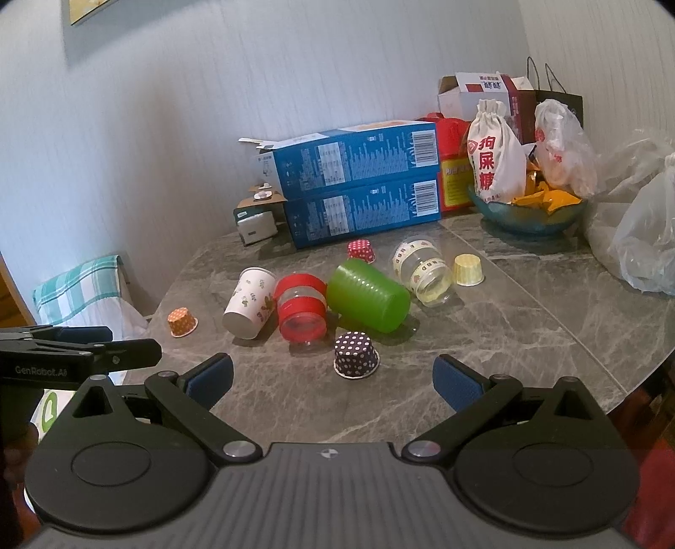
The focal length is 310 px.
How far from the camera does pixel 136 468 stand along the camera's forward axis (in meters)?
0.042

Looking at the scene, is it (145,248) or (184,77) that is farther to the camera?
(145,248)

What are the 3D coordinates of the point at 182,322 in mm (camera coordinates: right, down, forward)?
(-225, 62, 436)

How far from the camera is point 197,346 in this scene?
40.9cm

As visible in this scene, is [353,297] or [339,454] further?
[353,297]

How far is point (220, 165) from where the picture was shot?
2.463ft

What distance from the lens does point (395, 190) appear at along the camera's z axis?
578 mm

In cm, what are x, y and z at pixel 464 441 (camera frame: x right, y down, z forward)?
(2.9, 3.5, 5.8)

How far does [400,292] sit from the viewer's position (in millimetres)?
337

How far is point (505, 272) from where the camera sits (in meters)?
0.410

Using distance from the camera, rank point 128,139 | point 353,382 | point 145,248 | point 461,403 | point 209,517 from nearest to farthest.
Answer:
point 209,517 → point 461,403 → point 353,382 → point 128,139 → point 145,248

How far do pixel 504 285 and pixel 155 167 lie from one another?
2.783 feet

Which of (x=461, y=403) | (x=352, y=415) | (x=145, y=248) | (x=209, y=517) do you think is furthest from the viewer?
(x=145, y=248)

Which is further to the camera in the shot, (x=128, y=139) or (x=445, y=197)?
(x=128, y=139)

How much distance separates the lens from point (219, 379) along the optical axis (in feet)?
0.366

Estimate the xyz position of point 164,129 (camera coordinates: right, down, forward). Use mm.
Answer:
(-443, -400, 678)

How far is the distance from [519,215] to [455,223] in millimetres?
164

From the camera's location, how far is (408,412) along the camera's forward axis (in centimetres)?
26.0

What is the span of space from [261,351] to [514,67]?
3.470 ft

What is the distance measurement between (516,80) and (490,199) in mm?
501

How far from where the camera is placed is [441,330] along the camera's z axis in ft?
1.128

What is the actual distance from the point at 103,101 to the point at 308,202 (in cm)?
69.0

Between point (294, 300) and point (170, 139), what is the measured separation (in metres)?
0.646
